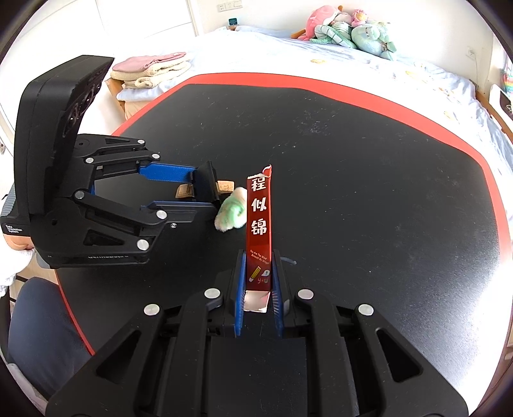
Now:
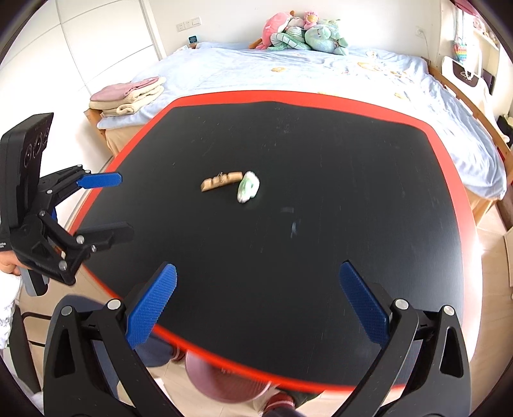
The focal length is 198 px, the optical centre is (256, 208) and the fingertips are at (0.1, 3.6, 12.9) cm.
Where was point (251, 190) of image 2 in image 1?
[237, 218]
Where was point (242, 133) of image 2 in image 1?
[254, 123]
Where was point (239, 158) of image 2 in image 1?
[238, 157]
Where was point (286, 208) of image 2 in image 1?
[286, 258]
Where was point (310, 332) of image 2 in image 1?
out of view
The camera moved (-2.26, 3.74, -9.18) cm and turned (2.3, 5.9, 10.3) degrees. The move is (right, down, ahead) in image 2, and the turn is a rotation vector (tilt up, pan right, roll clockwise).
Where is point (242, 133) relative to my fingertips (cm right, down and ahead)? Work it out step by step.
Same point in image 1: (254, 123)
Lens distortion: small
With the camera's turn undone = (254, 123) rotated by (-2.3, -5.9, -10.3) degrees = (219, 135)
Disparity in x = 219 - 242 = -23 px
Pixels from centre = 219 - 256 = -37 px
Depth = (focal length * move right - pixels from centre * move ahead) / disparity = (198 * (-2.26) - (-37) * (-9.18)) / (-23) = (-447.48 - 339.66) / (-23) = -787.14 / (-23) = 34.2 cm
Right of the camera ≈ -2.4 cm
Down from the camera ≈ -13.6 cm
Offset = (right, down, depth) - fingertips = (-2.4, -13.6, 34.2) - (0.1, 3.6, 12.9) = (-2.5, -17.2, 21.3) cm
Between the fingers? no
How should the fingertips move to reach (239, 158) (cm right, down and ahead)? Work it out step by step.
Same point in image 1: (238, 157)
Lens distortion: small
With the camera's turn undone = (238, 157) rotated by (-2.3, -5.9, -10.3) degrees = (209, 170)
Disparity in x = 209 - 239 = -30 px
Pixels from centre = 209 - 256 = -47 px
Depth = (focal length * move right - pixels from centre * move ahead) / disparity = (198 * (-2.26) - (-47) * (-9.18)) / (-30) = (-447.48 - 431.46) / (-30) = -878.94 / (-30) = 29.3 cm
Right of the camera = (x - centre x) * depth / focal length = (239 - 256) * 29.3 / 198 = -2.5 cm
Down from the camera = (y - centre y) * depth / focal length = (158 - 208) * 29.3 / 198 = -7.4 cm
Offset = (right, down, depth) - fingertips = (-2.5, -7.4, 29.3) - (0.1, 3.6, 12.9) = (-2.6, -11.0, 16.4) cm
Between the fingers? no
